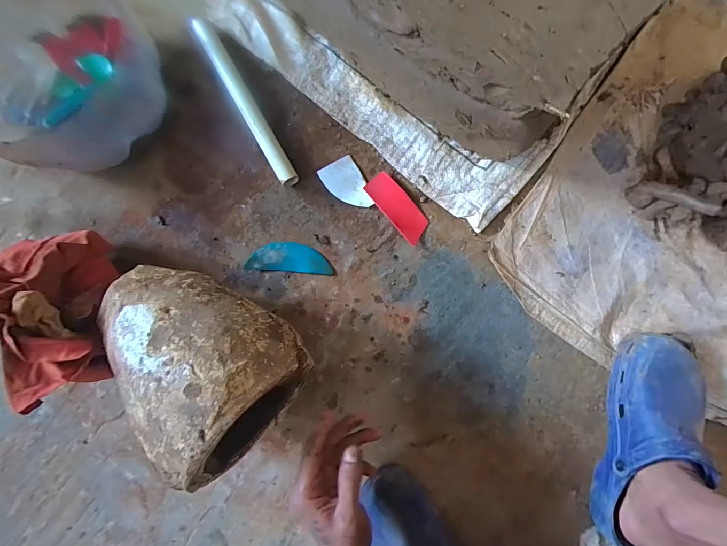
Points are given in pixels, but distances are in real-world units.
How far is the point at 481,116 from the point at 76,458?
68.7 cm

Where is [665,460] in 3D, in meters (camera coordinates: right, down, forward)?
(0.343, 0.212, 0.408)

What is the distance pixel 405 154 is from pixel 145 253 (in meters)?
0.39

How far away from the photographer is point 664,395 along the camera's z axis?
0.43 m

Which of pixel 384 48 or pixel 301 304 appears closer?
pixel 384 48

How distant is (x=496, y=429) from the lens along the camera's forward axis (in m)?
0.50

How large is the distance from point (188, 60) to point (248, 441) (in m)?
0.51

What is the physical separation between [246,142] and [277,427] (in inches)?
15.66

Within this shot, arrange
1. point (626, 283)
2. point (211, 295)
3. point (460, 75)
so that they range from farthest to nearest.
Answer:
point (626, 283) → point (211, 295) → point (460, 75)

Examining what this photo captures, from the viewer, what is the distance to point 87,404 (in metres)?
0.52

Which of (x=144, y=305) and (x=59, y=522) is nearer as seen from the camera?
(x=144, y=305)

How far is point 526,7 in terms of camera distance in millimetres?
326

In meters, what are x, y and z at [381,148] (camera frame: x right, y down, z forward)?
(0.026, -0.180, 0.521)

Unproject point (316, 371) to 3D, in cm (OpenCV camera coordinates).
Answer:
(-6.5, 13.7, 51.1)

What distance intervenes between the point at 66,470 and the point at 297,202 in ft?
1.59

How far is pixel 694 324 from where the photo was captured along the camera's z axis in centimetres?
48.4

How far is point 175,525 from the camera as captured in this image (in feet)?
1.64

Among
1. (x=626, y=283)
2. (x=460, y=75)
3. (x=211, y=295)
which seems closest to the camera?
(x=460, y=75)

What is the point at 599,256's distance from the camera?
50.8 centimetres

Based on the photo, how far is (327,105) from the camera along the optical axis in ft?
1.72

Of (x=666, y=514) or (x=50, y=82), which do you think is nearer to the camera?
(x=666, y=514)

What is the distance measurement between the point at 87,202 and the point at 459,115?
0.52 meters

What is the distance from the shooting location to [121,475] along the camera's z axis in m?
0.51
